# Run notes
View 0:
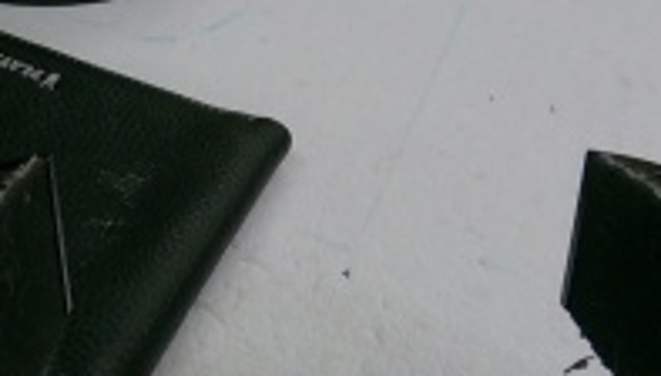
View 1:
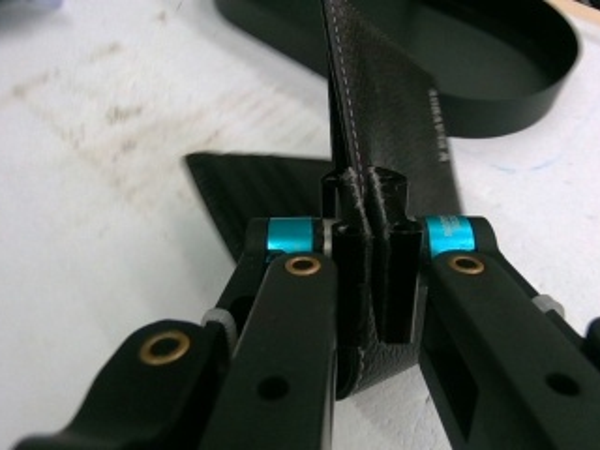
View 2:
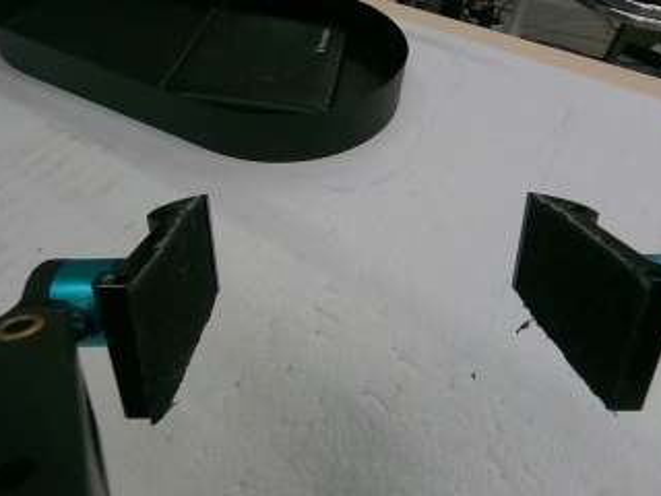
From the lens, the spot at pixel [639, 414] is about 6.3 in away.
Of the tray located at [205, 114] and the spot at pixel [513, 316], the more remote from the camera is the tray located at [205, 114].
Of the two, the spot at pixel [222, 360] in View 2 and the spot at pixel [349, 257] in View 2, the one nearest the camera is the spot at pixel [222, 360] in View 2.
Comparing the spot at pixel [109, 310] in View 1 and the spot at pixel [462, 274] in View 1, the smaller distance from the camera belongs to the spot at pixel [462, 274] in View 1.
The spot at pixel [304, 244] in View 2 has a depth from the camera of 8.0 in.
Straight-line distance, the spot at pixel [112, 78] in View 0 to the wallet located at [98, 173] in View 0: 1.5 in.
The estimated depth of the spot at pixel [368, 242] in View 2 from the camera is 8.1 in.
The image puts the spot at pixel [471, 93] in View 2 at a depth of 11.5 in.
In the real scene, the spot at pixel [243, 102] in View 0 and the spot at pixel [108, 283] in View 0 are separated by 3.4 in, point to point.
